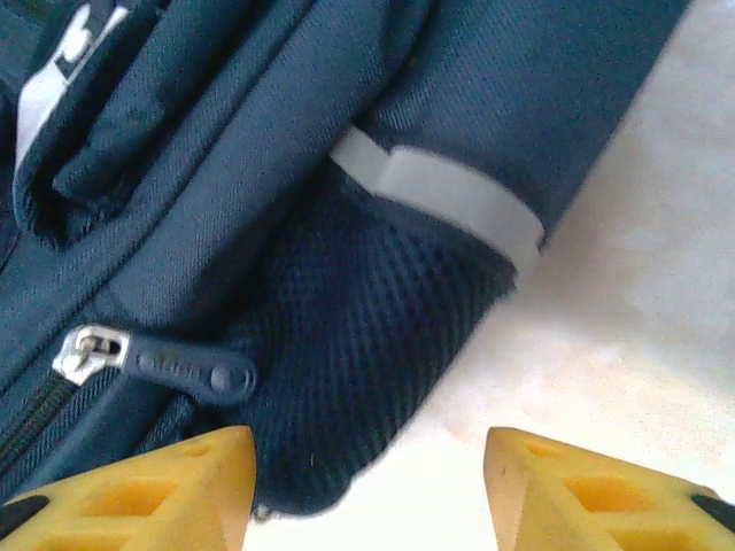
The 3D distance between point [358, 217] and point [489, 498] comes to 2.6 inches.
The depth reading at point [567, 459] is 3.0 inches.
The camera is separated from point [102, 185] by 4.3 inches.
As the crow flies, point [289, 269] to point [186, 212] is 1.0 inches.
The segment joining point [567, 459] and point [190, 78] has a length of 4.4 inches.
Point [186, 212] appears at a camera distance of 4.0 inches.
